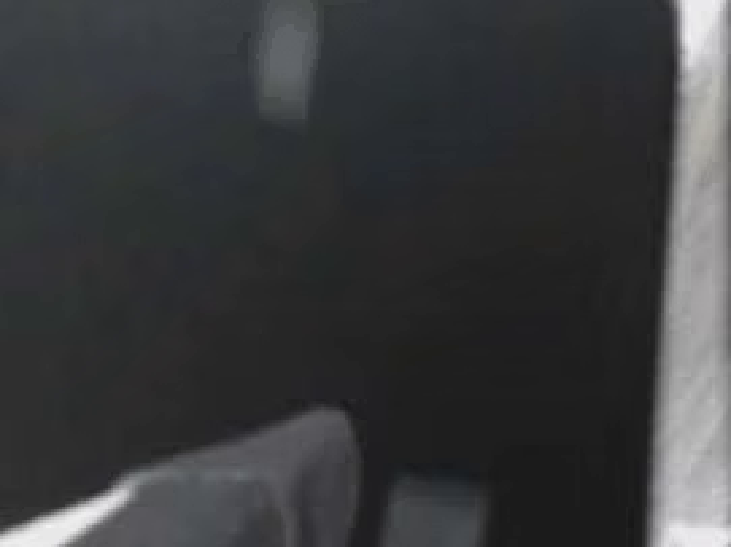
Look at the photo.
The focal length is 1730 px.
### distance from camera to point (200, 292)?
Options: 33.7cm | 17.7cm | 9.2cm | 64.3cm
33.7cm

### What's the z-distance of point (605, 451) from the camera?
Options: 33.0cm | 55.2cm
33.0cm

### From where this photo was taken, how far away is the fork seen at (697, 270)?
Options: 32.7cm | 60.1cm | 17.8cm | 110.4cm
32.7cm

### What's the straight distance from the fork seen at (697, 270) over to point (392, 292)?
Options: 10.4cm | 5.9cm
5.9cm

